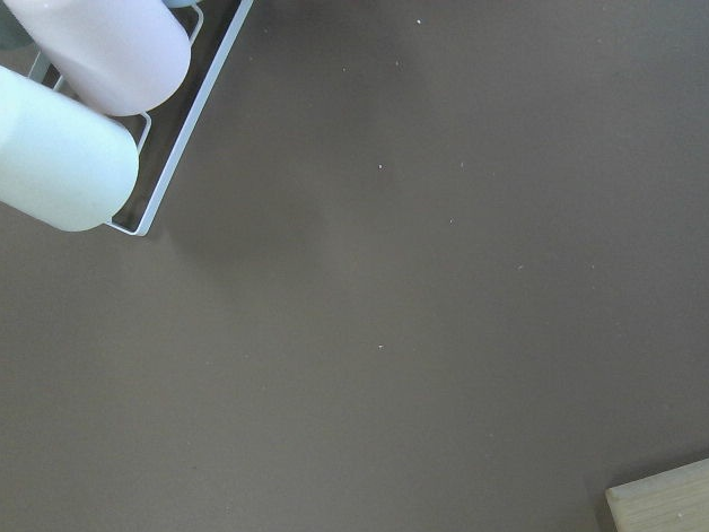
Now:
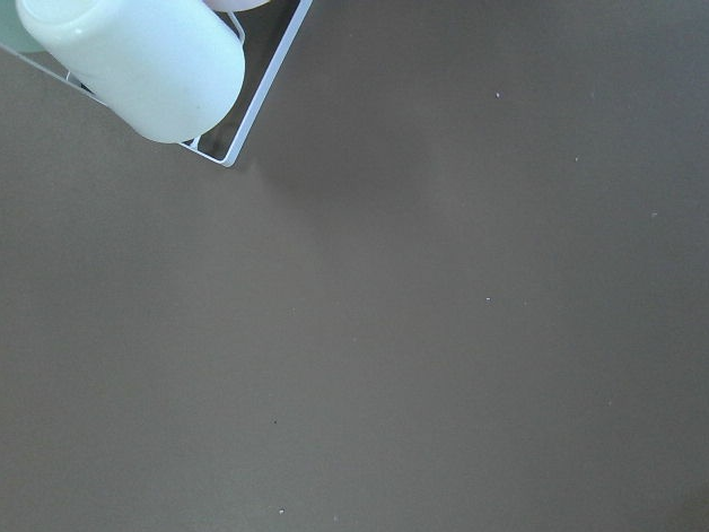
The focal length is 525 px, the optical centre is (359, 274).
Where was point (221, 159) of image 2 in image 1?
[134, 231]
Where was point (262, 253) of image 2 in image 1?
[176, 313]
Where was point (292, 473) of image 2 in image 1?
[213, 513]
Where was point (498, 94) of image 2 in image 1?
[380, 165]
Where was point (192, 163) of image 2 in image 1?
[108, 234]
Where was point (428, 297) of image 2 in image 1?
[327, 348]
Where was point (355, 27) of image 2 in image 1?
[251, 107]
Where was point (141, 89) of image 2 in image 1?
[39, 195]
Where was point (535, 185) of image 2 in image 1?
[416, 245]
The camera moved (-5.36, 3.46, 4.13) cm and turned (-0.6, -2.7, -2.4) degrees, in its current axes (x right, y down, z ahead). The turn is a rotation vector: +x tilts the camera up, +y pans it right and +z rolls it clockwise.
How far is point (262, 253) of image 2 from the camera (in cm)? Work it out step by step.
In image 1: (176, 313)
Lens distortion: small
Corrected for the turn = (176, 313) rotated by (0.6, 2.7, 2.4) degrees = (202, 300)
Disparity in x = 202 - 262 = -60 px
Pixels from centre = 202 - 359 = -157 px
Depth = (focal length * move right - pixels from centre * move ahead) / disparity = (525 * (-5.36) - (-157) * 4.13) / (-60) = (-2814 - (-648.41)) / (-60) = -2165.59 / (-60) = 36.1 cm
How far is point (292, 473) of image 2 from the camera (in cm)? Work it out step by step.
In image 1: (213, 513)
Lens distortion: small
Corrected for the turn = (213, 513) rotated by (0.6, 2.7, 2.4) degrees = (230, 498)
Disparity in x = 230 - 292 = -62 px
Pixels from centre = 230 - 359 = -129 px
Depth = (focal length * move right - pixels from centre * move ahead) / disparity = (525 * (-5.36) - (-129) * 4.13) / (-62) = (-2814 - (-532.77)) / (-62) = -2281.23 / (-62) = 36.8 cm
